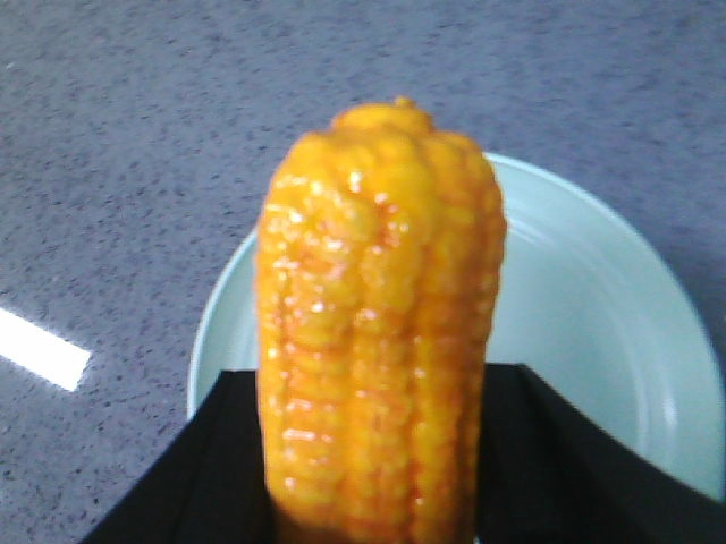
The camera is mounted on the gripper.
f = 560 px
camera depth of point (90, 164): 31.6 centimetres
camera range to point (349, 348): 7.8 centimetres
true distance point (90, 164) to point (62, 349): 10.3 centimetres
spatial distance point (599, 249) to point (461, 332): 15.7 centimetres
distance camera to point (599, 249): 21.6 centimetres
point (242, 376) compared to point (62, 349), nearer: Point (242, 376)
